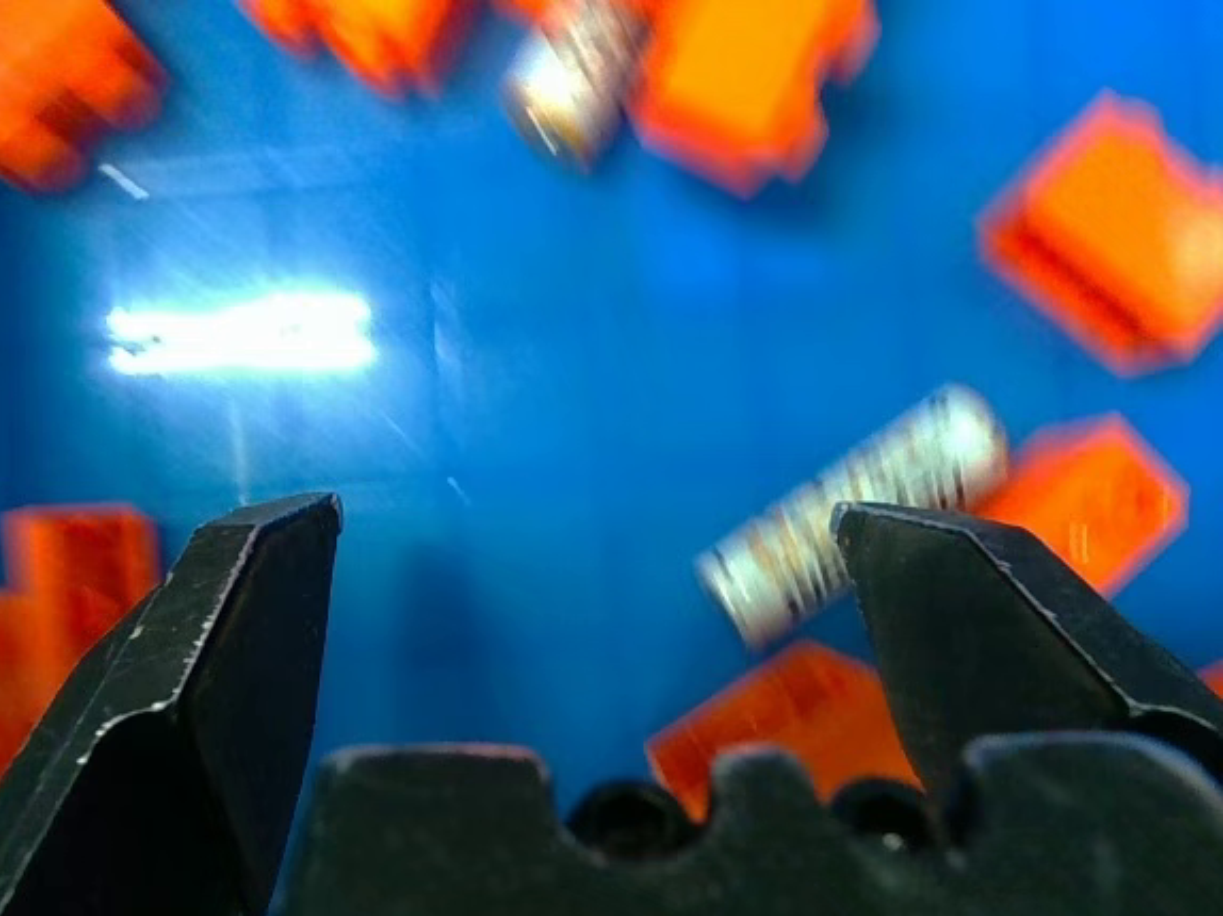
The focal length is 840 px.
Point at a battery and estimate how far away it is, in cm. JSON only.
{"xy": [940, 456], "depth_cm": 11.7}
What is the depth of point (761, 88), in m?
0.106
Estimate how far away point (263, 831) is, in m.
0.073
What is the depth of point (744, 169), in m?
0.124
